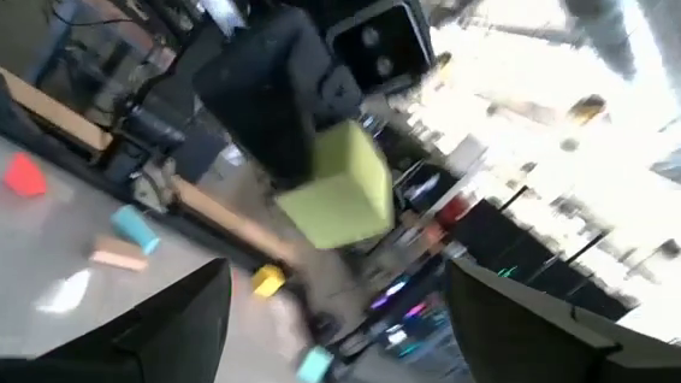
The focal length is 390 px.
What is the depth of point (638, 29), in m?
2.515
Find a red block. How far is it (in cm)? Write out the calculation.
Location: (24, 177)
Edge pixels: (13, 190), (36, 167)
Span in the image = √((36 − 13)² + (190 − 167)²) = 33 px
Actual span ≈ 3.5 cm
Distance = focal length × actual span / span in the image = 390 × 3.5 / 33 = 41.4 cm
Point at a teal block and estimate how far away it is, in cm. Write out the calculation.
Location: (318, 359)
Edge pixels: (305, 382), (325, 349)
Span in the image = √((325 − 305)² + (382 − 349)²) = 39 px
Actual span ≈ 5.1 cm
Distance = focal length × actual span / span in the image = 390 × 5.1 / 39 = 51.0 cm
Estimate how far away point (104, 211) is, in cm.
49.9
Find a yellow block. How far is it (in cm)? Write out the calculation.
Location: (267, 280)
Edge pixels: (255, 293), (279, 269)
Span in the image = √((279 − 255)² + (293 − 269)²) = 34 px
Actual span ≈ 5.6 cm
Distance = focal length × actual span / span in the image = 390 × 5.6 / 34 = 64.2 cm
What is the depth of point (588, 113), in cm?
325.8
